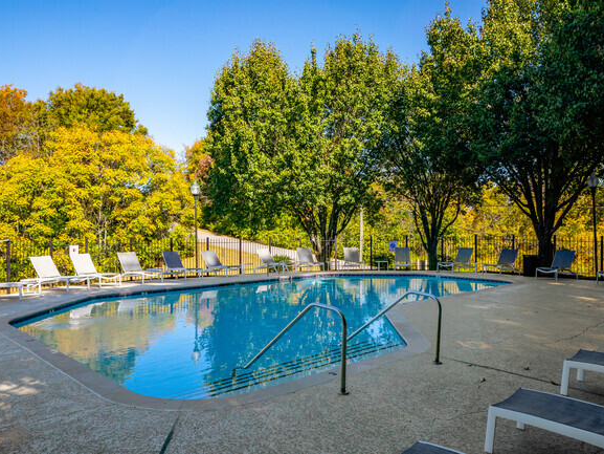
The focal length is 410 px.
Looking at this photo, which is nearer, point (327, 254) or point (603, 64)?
point (603, 64)

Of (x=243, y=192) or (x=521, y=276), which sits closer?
(x=521, y=276)

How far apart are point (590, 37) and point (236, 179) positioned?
49.5 ft

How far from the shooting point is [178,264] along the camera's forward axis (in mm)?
14296

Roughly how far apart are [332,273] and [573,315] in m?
9.80

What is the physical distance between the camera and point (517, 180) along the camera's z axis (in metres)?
16.0

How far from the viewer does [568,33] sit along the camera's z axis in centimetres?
979

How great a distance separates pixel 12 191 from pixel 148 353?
20031 millimetres

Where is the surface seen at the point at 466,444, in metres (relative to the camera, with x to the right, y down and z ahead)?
(1.13, 1.49, 2.81)

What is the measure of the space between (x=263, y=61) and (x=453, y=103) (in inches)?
475

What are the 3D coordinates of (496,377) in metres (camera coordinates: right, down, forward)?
(1.99, 1.54, 4.19)

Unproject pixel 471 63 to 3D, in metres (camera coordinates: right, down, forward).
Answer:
(6.38, -6.15, 15.43)

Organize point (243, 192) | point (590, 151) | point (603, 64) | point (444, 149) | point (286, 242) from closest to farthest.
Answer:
point (603, 64)
point (590, 151)
point (444, 149)
point (243, 192)
point (286, 242)

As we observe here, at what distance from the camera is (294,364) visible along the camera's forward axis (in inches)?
217

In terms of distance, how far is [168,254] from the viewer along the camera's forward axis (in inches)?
561

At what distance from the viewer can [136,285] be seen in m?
12.2

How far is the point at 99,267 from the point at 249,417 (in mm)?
20283

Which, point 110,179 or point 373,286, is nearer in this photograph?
point 373,286

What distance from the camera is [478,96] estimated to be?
1464 cm

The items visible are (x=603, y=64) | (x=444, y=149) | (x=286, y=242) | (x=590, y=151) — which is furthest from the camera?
(x=286, y=242)

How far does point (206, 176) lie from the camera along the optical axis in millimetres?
28989

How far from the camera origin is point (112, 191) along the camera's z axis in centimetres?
2288

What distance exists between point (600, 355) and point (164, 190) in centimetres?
2307
